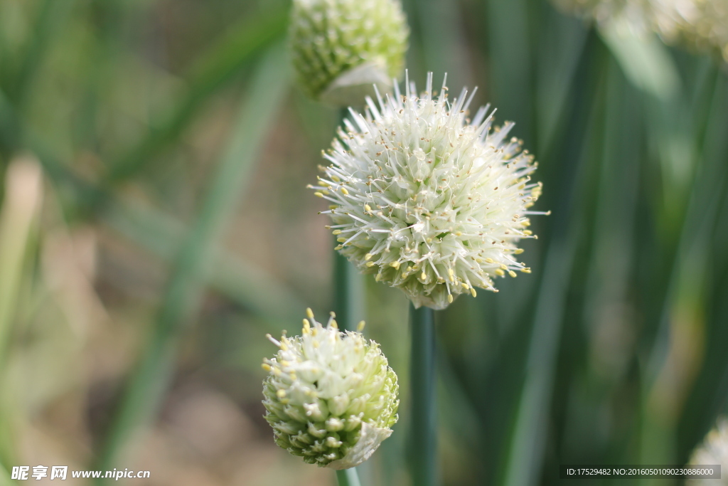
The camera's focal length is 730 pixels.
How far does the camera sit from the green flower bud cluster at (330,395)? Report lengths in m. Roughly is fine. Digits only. 0.15
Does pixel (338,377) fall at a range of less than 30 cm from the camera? Yes
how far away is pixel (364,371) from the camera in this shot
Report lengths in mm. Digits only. 155
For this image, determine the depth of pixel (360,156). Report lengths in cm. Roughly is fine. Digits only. 17
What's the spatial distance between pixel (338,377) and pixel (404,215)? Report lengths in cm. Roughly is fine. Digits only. 4
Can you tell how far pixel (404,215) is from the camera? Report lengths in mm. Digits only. 164
